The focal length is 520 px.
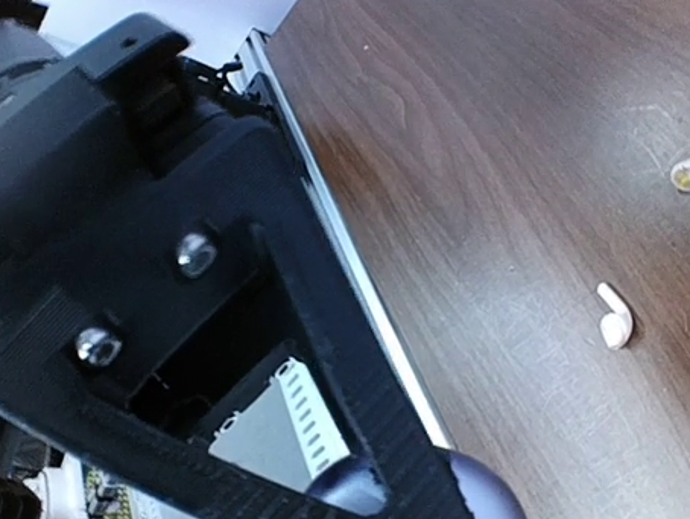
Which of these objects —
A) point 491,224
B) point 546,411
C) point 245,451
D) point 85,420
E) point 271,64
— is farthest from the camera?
point 271,64

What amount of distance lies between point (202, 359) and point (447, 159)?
26.6 centimetres

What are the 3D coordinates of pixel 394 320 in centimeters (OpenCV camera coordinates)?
(3.3, 4.1, 34.3)

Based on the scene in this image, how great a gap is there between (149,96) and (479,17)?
1.081ft

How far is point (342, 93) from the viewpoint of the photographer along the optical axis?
452mm

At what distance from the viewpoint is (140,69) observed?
7.7 centimetres

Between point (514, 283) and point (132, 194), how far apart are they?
239 millimetres

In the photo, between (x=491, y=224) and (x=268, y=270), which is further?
(x=491, y=224)

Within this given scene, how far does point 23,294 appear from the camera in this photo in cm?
7.1

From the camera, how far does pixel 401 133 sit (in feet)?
1.24

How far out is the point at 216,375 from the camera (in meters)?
0.11

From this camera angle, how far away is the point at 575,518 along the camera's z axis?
216 mm

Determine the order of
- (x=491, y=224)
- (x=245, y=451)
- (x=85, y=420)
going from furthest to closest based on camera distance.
(x=245, y=451) > (x=491, y=224) > (x=85, y=420)

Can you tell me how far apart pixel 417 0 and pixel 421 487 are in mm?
421

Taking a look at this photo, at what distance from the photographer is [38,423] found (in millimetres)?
66

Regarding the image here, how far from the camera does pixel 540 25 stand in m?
0.30

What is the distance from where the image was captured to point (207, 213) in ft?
0.27

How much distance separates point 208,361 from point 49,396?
0.138ft

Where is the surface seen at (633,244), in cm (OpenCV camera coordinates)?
(14.2, -0.9, 22.8)

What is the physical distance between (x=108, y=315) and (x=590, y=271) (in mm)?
234

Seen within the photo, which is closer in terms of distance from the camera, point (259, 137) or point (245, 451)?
point (259, 137)

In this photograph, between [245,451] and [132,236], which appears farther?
[245,451]

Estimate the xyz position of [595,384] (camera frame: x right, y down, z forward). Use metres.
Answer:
(0.123, 0.061, 0.228)
